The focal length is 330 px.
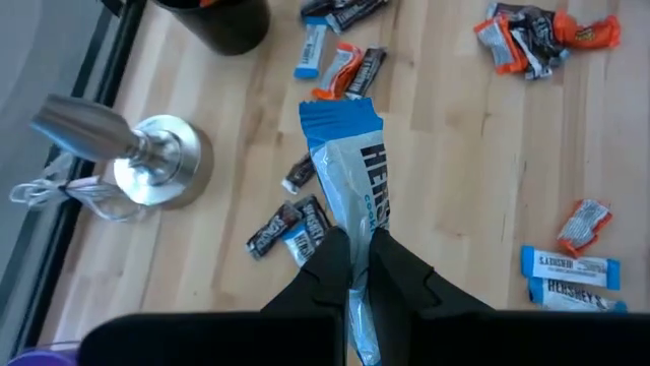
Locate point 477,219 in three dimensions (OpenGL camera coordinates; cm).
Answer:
(17.7, -3.9, -38.7)

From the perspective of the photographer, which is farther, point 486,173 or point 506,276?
point 486,173

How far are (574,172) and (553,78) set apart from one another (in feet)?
0.396

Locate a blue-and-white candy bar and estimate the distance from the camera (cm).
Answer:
(350,174), 9.9 cm

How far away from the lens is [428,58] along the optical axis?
0.438m

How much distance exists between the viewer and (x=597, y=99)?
1.286ft

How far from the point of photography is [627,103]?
0.386 metres

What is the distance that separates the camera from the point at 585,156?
382mm

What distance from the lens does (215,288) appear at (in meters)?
0.420

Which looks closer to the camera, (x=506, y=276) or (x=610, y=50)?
(x=506, y=276)

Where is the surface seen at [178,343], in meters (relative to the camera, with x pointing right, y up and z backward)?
(-0.016, -0.017, -0.036)

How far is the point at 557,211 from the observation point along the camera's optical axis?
374 millimetres

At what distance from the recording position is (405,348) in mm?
63

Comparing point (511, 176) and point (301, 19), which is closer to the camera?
point (511, 176)

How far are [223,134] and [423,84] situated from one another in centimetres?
28.0

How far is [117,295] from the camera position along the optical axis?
44.0cm

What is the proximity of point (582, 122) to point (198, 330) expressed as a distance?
48.5 centimetres

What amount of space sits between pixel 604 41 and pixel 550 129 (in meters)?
0.125
